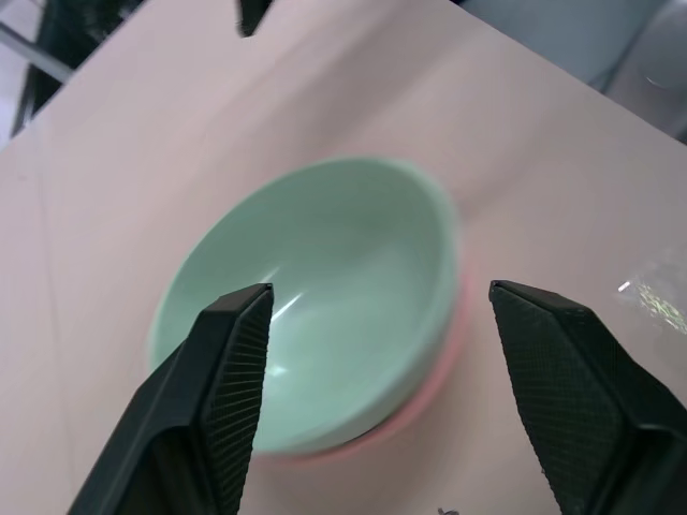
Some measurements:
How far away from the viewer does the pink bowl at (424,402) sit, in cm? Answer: I'd say 17.2 cm.
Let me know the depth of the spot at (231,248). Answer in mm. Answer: 232 mm, roughly.
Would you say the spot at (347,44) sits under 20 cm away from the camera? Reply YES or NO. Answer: NO
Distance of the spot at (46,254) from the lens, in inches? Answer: I'd say 16.3 in.
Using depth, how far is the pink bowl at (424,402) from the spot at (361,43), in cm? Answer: About 27.4 cm apart.
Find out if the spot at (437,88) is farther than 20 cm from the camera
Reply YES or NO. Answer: YES
